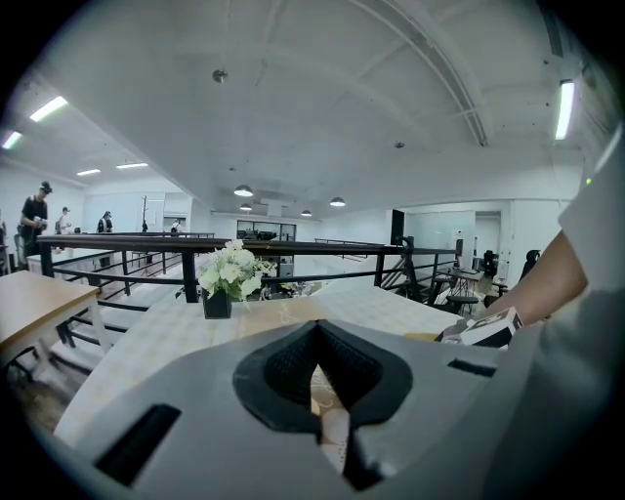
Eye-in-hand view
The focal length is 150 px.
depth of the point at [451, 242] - 356 centimeters
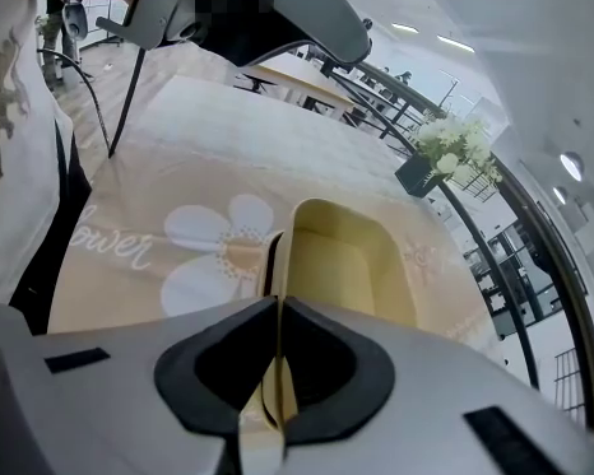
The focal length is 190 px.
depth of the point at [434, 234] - 45 centimeters
